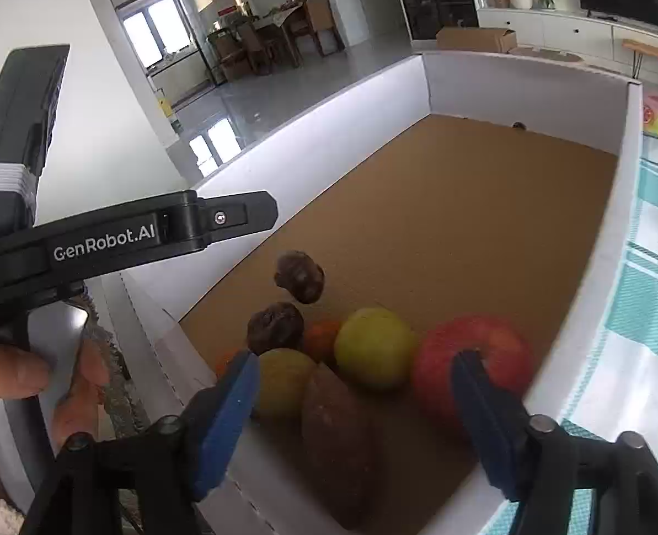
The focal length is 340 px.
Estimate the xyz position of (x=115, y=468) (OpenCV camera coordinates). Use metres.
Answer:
(-0.052, 0.048, 0.059)

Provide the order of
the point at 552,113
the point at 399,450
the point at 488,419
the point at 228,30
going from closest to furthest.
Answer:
1. the point at 488,419
2. the point at 399,450
3. the point at 552,113
4. the point at 228,30

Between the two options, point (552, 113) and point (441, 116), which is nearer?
point (552, 113)

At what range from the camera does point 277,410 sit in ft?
0.590

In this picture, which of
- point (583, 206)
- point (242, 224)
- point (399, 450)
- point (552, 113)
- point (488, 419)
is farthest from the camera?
point (552, 113)

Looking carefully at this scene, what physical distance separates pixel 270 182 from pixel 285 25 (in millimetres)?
4105

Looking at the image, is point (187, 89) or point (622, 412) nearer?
point (622, 412)

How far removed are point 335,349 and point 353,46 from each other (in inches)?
175.16

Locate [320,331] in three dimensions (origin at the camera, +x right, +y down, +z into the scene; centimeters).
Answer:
(-0.5, 3.9, 20.4)

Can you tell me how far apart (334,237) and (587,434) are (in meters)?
0.255

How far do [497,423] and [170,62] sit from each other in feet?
17.231

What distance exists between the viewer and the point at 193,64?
12.741 ft

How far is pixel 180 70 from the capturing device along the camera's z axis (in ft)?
12.593

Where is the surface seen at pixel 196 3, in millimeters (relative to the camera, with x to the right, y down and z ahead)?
(-1962, -3706, 3436)

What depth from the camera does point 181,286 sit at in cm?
29.5

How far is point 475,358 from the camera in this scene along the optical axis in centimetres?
9.6

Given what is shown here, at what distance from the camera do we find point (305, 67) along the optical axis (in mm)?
3445

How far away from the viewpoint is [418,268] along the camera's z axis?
0.832 ft

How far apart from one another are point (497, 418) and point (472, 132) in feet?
1.272

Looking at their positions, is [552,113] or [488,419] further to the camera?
[552,113]

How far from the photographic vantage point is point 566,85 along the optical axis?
27.1 centimetres

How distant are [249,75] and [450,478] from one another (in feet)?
16.239

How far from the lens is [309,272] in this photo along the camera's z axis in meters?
0.234
